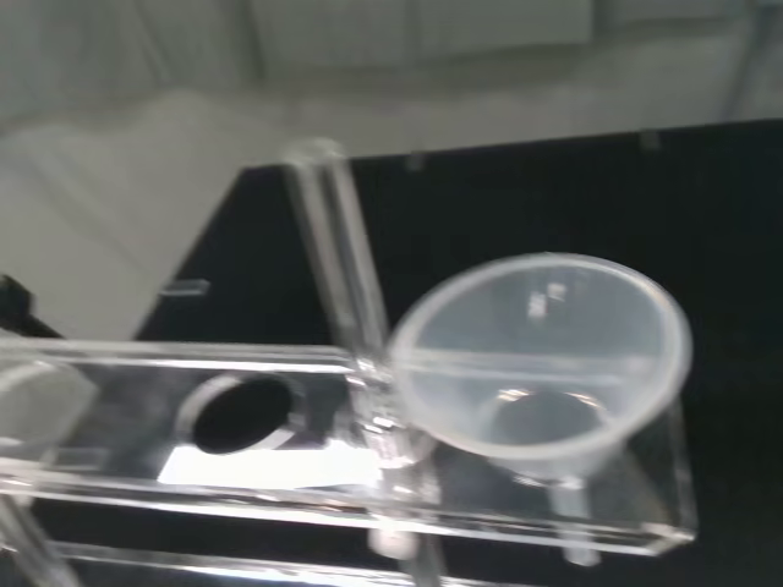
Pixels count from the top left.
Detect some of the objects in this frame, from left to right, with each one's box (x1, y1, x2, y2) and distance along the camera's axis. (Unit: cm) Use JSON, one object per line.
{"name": "clear acrylic rack", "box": [0, 141, 695, 586], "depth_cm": 29.9}
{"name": "clear glass tube", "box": [0, 495, 82, 587], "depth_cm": 38.6}
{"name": "clear glass tube", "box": [286, 138, 443, 587], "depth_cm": 20.7}
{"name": "translucent plastic funnel", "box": [390, 254, 690, 479], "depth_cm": 27.1}

